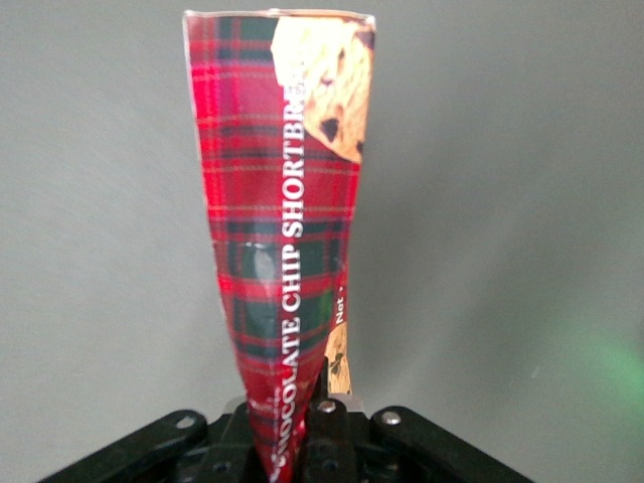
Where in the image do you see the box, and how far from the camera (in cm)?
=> (286,253), 8.1 centimetres
